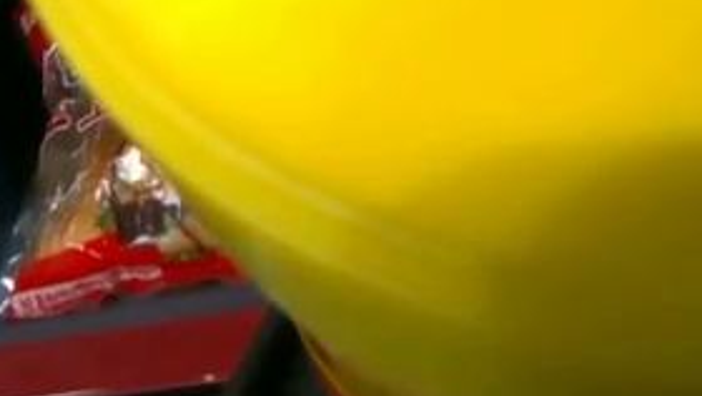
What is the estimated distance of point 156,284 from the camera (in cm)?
52.7

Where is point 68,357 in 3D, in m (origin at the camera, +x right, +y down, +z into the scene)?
(-0.165, 0.097, 0.533)

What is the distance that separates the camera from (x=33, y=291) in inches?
22.29

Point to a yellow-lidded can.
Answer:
(653, 66)

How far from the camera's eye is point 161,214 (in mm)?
514

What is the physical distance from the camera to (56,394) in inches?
21.04

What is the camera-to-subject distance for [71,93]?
59.4 cm

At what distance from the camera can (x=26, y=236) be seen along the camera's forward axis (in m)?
0.585

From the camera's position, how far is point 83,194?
55.7cm

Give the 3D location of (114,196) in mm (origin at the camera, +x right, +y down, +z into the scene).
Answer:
(-141, 0, 540)

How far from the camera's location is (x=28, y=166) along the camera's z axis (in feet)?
2.569
